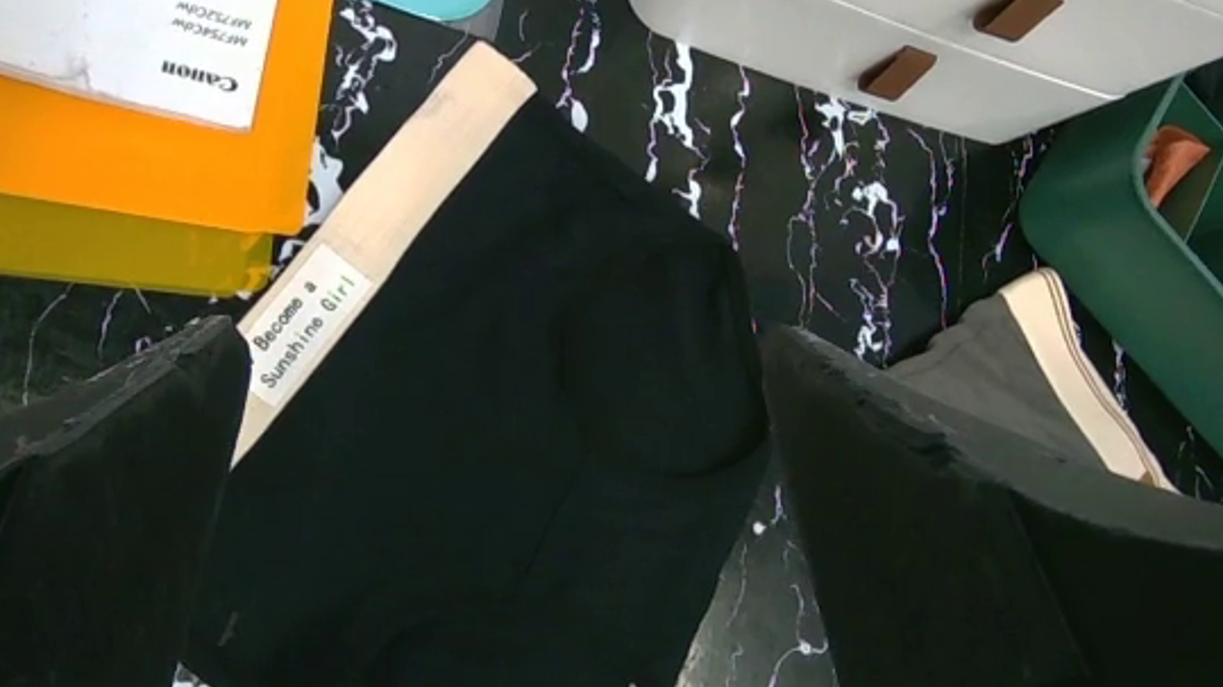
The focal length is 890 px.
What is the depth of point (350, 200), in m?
0.38
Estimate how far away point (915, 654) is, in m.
0.10
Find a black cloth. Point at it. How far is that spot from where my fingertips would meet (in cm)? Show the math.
Where the fingertips would meet: at (509, 338), depth ≈ 14.9 cm
Black cloth: at (475, 538), depth ≈ 36.6 cm
Ahead = object depth - fingertip depth = 36.6 - 14.9 = 21.7 cm
Right of the fingertips ≈ -1.7 cm
Down from the fingertips ≈ 11.1 cm
Distance = sqrt(ahead^2 + right^2 + down^2) = sqrt(21.7^2 + (-1.7)^2 + 11.1^2) = 24.4 cm
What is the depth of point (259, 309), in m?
0.36
